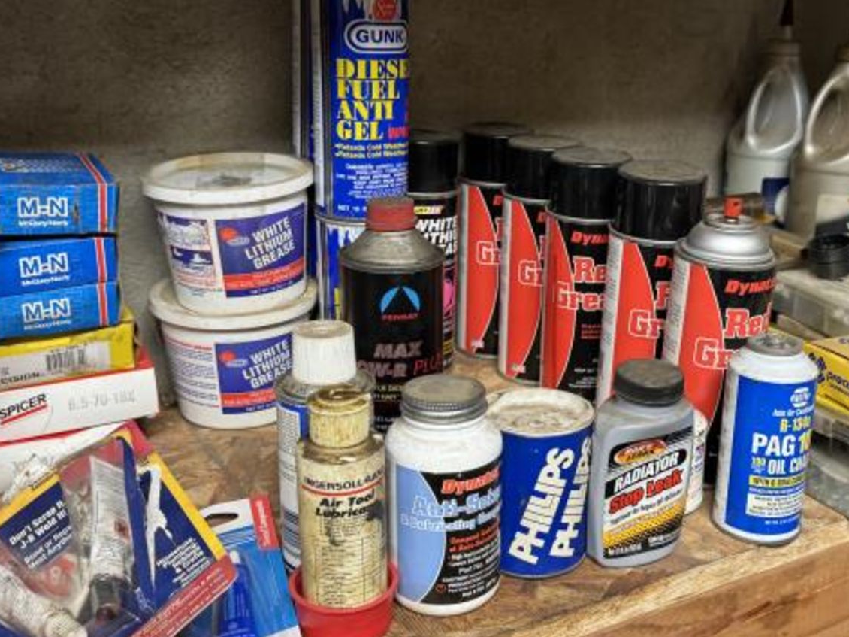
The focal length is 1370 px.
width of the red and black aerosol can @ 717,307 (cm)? roughly 6.4 cm
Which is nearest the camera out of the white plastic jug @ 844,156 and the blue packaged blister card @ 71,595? the blue packaged blister card
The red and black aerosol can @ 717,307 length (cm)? roughly 18.3 cm
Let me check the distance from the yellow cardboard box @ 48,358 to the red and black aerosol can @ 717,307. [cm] roughly 44.2 cm
